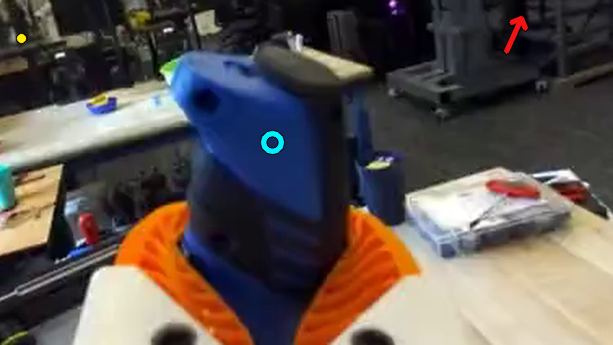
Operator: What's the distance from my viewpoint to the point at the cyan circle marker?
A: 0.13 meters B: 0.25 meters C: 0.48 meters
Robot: A
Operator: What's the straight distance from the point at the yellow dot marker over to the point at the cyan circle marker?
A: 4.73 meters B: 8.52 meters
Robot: A
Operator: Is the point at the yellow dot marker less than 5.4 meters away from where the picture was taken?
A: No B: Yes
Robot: B
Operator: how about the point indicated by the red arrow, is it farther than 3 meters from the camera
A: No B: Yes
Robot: B
